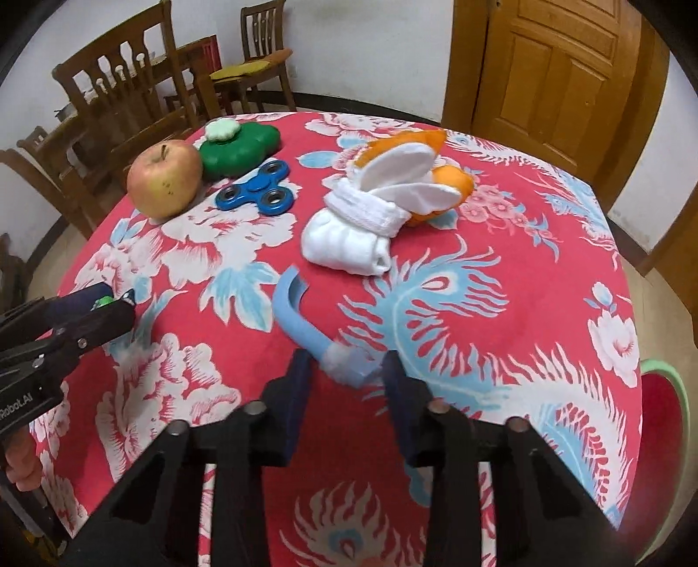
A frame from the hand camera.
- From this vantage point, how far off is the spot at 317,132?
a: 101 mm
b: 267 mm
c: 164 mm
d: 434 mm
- b
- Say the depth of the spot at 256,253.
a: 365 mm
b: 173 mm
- b
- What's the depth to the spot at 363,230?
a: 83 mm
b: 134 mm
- b
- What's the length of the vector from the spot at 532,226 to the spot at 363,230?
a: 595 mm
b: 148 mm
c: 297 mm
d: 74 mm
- b
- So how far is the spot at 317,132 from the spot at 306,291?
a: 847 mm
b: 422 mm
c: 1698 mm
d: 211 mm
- d
